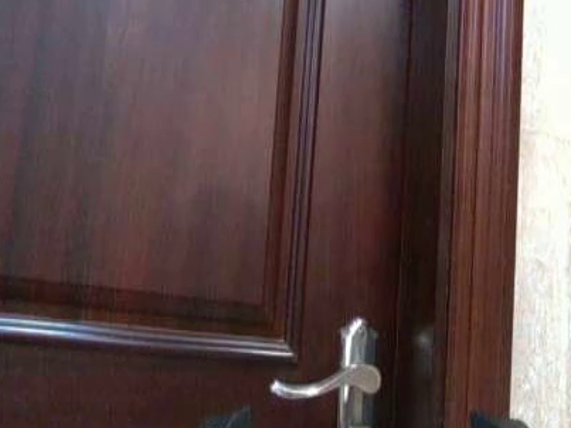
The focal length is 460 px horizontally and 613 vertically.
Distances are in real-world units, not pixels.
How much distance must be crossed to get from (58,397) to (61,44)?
0.265 metres

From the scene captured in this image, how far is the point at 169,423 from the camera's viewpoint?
0.474 m

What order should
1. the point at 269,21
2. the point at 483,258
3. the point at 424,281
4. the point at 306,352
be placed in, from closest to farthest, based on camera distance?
the point at 483,258, the point at 424,281, the point at 306,352, the point at 269,21

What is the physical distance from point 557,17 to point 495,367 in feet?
0.985

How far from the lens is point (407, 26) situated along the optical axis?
56.6cm

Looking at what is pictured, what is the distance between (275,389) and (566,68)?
1.328 ft

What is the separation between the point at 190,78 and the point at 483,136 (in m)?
0.312

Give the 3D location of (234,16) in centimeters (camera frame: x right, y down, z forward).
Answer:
(-5.4, -16.5, 53.9)

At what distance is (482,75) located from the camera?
453 millimetres

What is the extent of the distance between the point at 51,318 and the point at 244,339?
0.187 m

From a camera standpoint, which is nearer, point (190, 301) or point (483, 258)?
point (483, 258)

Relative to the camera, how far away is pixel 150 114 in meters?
0.513

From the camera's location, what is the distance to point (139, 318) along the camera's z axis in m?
0.487

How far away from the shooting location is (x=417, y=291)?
18.85 inches

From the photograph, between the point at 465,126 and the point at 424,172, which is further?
the point at 424,172

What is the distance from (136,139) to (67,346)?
17.0 cm

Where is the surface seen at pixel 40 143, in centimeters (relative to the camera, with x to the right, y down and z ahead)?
(-24.1, -5.1, 49.4)

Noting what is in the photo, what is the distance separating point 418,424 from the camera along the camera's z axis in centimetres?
44.8

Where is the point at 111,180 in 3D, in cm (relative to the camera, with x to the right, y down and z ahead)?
(-17.6, -2.5, 49.9)

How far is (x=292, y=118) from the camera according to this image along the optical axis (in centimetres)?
53.4

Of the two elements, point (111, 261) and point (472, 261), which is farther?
point (111, 261)

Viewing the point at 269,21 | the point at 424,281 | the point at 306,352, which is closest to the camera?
the point at 424,281

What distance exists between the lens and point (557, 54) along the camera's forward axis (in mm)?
484
